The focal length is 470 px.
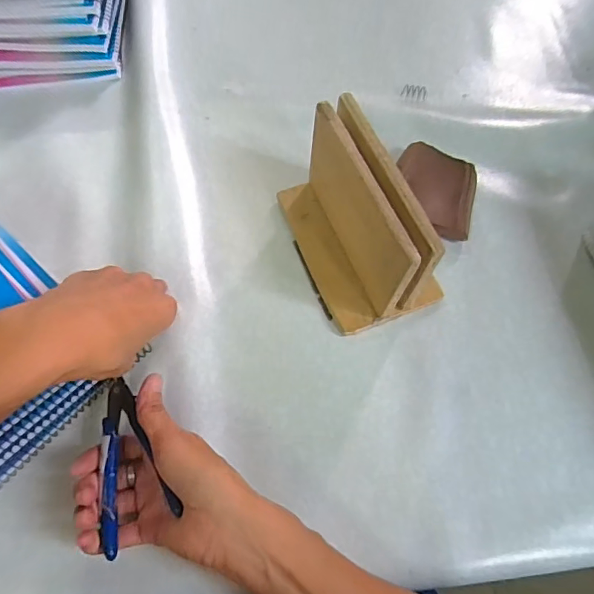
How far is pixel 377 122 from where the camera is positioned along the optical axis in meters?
0.503

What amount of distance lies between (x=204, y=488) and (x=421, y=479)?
0.173 metres

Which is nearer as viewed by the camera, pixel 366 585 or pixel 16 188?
pixel 366 585

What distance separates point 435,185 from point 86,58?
0.402 m

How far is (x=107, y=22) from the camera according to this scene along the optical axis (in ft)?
1.617

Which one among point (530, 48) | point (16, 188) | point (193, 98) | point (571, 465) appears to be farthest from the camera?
point (530, 48)

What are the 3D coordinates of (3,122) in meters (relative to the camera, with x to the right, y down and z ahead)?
(-0.313, -0.186, 0.499)

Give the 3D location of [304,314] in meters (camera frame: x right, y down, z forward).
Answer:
(0.007, 0.016, 0.415)

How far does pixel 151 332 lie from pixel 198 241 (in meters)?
0.157

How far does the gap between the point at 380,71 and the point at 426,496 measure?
45.5 centimetres

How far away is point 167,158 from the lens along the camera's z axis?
18.79 inches

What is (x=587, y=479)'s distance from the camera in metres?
0.365

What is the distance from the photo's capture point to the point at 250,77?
0.535 m

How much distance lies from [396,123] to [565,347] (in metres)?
0.280

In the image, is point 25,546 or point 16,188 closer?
point 25,546

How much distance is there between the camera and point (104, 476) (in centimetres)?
32.4

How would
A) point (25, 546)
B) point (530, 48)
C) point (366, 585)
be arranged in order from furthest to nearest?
point (530, 48), point (25, 546), point (366, 585)

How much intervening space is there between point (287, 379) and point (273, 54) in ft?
1.289

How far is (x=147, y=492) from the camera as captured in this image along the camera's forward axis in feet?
1.094

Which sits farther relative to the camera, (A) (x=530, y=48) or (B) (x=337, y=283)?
(A) (x=530, y=48)

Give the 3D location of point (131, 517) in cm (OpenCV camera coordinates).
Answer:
(-11.7, 15.6, 32.9)

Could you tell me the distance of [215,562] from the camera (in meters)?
0.284

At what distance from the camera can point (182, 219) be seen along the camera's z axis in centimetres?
45.1
